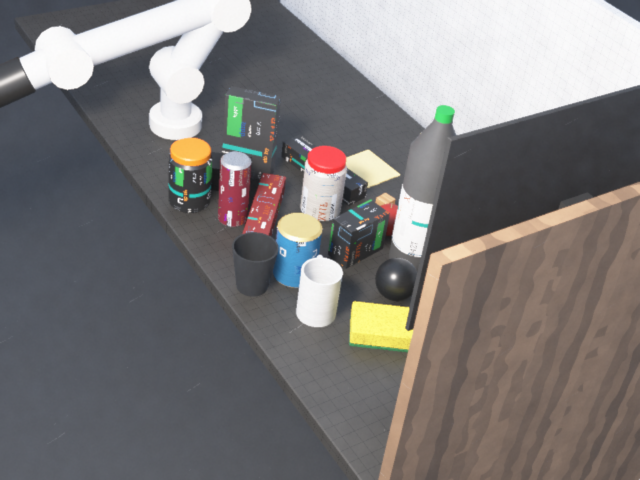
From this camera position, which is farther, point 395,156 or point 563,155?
point 395,156

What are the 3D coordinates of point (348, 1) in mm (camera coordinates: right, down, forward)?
(69, -578, 2397)

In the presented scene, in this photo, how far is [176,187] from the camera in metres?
1.761

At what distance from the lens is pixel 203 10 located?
1.835 meters

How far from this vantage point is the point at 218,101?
6.881 feet

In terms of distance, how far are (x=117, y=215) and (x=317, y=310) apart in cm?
150.7

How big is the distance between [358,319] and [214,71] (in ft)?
2.763

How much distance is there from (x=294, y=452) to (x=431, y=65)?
0.955 m

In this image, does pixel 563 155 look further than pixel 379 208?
No

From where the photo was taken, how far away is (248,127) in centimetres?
182.9

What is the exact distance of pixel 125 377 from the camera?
2469 mm

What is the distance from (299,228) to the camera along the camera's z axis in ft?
5.321

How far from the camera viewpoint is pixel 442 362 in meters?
1.176

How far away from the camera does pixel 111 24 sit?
1.787m

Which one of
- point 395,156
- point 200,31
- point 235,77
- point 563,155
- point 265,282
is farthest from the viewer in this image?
point 235,77

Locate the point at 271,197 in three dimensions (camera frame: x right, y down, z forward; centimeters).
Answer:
(-8.8, -7.7, 179.9)

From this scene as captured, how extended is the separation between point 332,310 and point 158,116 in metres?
0.619

